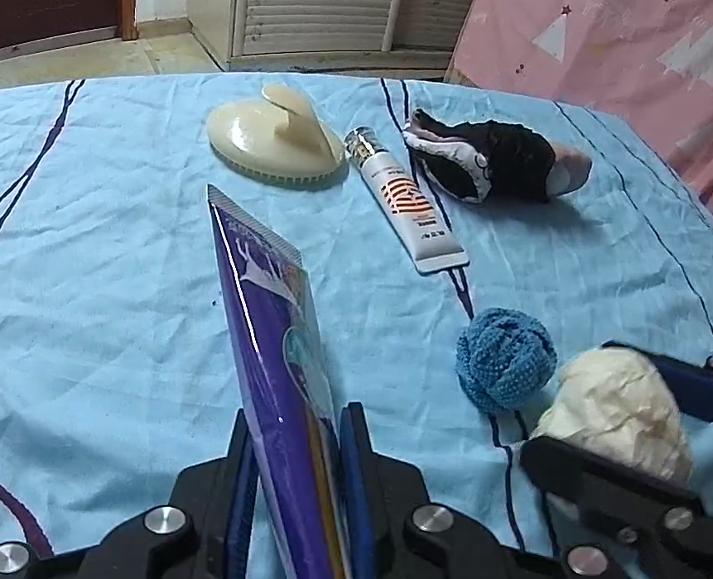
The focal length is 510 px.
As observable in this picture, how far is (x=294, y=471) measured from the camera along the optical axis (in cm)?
9.2

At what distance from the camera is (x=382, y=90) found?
12.94 inches

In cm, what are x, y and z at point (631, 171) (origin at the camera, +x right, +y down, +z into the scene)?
(21.4, -9.0, 34.4)

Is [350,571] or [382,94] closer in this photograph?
[350,571]

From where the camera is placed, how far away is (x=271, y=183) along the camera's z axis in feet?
0.770

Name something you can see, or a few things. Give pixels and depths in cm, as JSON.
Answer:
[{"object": "blue tablecloth", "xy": [31, 315], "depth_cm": 15.6}, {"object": "ball", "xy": [619, 414], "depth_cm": 13.0}, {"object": "purple tube-shaped pack", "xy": [271, 332], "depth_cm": 11.3}]

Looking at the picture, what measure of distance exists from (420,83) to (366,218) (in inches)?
6.93

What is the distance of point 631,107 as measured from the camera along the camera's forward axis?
125.3 centimetres

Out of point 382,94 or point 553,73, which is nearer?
point 382,94

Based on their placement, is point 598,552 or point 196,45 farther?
point 196,45

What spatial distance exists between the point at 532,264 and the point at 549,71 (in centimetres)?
146.7

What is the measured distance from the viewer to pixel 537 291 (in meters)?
0.225

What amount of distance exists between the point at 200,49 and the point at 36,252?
89.33 inches

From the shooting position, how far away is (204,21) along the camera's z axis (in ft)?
6.554

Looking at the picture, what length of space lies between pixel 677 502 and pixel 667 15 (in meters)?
1.535

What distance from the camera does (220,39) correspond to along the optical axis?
1.876 meters

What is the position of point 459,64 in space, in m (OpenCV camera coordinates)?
(0.392, -0.818, 1.713)

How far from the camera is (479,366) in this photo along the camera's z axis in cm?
16.3
